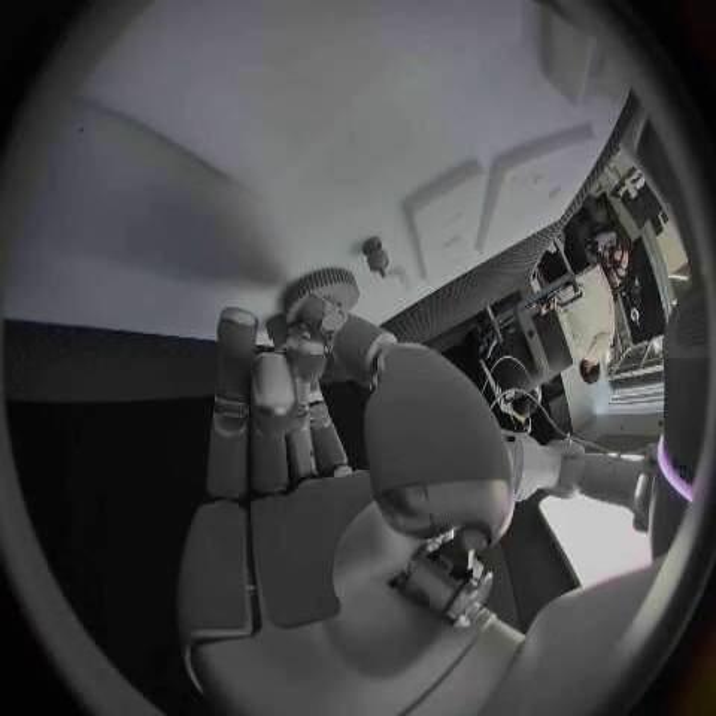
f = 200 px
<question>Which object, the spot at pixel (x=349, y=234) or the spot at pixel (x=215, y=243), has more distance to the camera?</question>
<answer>The spot at pixel (x=349, y=234)</answer>
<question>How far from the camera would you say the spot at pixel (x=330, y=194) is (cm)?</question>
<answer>8.2 cm</answer>
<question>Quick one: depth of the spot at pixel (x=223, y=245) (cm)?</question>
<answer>8.0 cm</answer>
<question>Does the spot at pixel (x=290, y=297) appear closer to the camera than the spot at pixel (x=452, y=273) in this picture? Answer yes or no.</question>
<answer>Yes</answer>
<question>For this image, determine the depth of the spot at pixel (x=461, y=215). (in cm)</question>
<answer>11.7 cm</answer>
